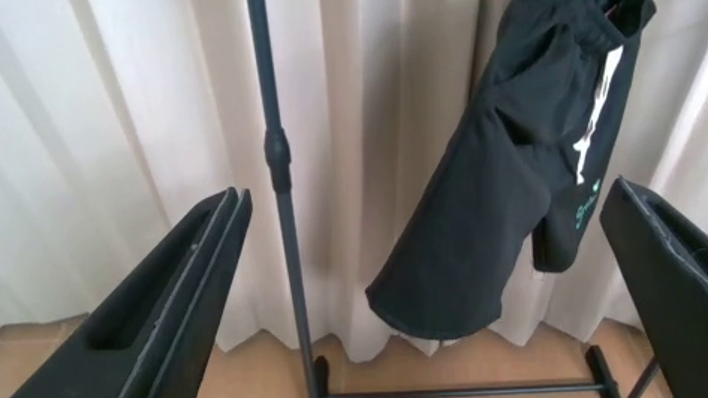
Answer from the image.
Tell me the distance from the viewpoint to the surface at 409,358.
134.0 centimetres

The surface at 325,93 is how far from the camera?
90.0 centimetres

How much distance separates the camera from the surface at 340,304?
124.2 centimetres

Compute the depth of the surface at 704,65 in camera coordinates.
81.8 centimetres

Which has the larger distance to the camera, the surface at 415,112 or the surface at 553,36?
The surface at 415,112

Determine the distance from the surface at 267,361 to the surface at 553,36.
116.0 centimetres

